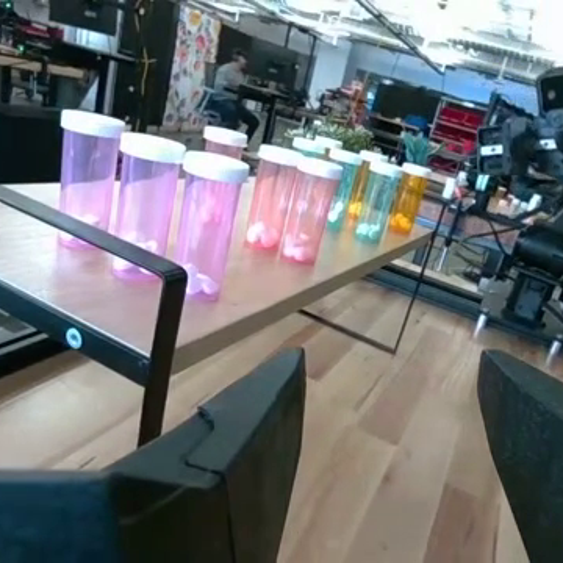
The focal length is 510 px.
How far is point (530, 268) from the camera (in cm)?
72.4
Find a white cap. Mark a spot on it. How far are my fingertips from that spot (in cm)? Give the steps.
Where the fingertips would meet: at (402, 374), depth ≈ 11.0 cm
White cap: at (82, 122), depth ≈ 22.8 cm
Ahead = object depth − fingertip depth = 22.8 − 11.0 = 11.8 cm
Right of the fingertips ≈ -13.4 cm
Down from the fingertips ≈ -9.3 cm
Distance = √(ahead² + right² + down²) = √(11.8² + (-13.4)² + (-9.3)²) = 20.1 cm
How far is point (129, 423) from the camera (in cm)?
35.9
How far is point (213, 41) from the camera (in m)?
5.357
